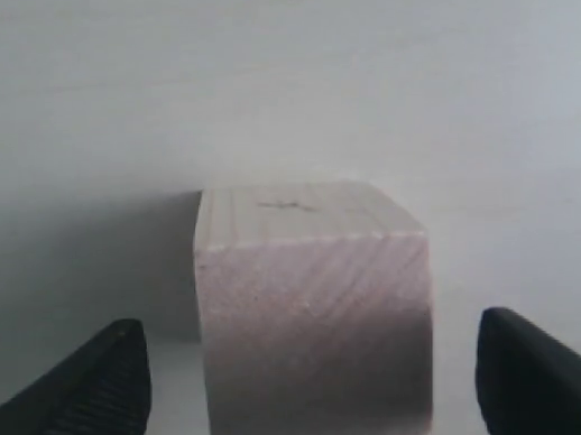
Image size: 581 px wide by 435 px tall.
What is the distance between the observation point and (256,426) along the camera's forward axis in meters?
0.113

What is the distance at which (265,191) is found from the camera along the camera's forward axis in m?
0.153

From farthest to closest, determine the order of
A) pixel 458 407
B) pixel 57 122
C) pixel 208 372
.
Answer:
pixel 57 122, pixel 208 372, pixel 458 407

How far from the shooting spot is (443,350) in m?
0.097

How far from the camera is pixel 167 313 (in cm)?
16.4

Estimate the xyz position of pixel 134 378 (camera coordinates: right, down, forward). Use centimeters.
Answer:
(-3.2, 3.3, 11.5)

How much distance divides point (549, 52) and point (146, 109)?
0.117 m

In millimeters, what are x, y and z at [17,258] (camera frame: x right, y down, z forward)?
(-75, 11, 155)

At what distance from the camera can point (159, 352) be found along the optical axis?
0.546 feet

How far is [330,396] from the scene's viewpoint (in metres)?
0.114

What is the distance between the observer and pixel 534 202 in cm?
17.2

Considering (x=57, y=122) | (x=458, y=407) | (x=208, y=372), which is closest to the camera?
(x=458, y=407)

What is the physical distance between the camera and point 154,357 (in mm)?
167

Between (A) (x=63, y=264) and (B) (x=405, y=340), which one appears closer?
(B) (x=405, y=340)

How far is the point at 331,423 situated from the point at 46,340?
3.57 inches

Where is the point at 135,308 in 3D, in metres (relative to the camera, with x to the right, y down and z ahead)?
(-0.045, 0.026, 0.163)

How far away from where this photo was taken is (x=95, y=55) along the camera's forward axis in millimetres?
146

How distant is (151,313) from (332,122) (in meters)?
0.076

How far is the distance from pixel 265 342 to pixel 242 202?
4.4 cm

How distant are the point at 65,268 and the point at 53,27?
0.065m

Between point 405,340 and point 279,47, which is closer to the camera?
point 405,340

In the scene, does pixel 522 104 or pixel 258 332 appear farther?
pixel 522 104

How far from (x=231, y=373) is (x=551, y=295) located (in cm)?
12.0
